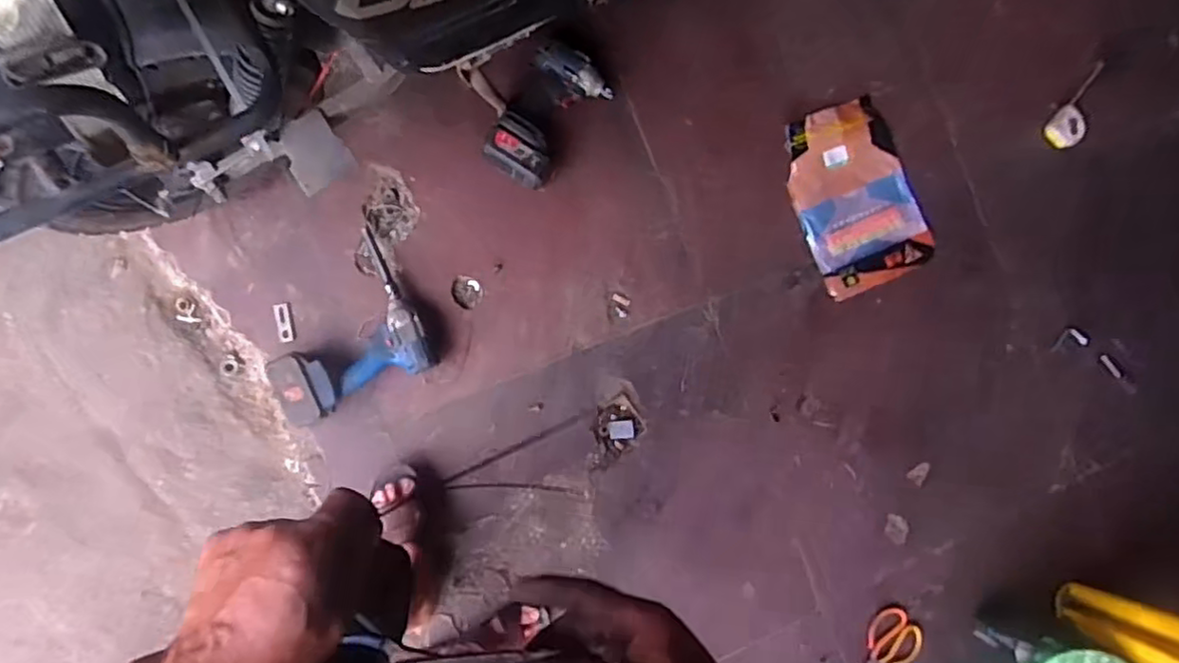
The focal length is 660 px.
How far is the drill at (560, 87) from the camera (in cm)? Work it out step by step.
Endpoints: (588, 56), (498, 167)
True span ≈ 24.0 cm
Apparent span = √((588 − 498)² + (167 − 56)²) = 143 px
Distance from the camera = focal length × true span ÷ apparent span = 660 × 24.0 ÷ 143 = 110.8 cm
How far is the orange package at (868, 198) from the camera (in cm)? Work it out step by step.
Endpoints: (816, 110), (888, 282)
True span ≈ 34.0 cm
Apparent span = √((888 − 816)² + (282 − 110)²) = 186 px
Distance from the camera = focal length × true span ÷ apparent span = 660 × 34.0 ÷ 186 = 120.6 cm
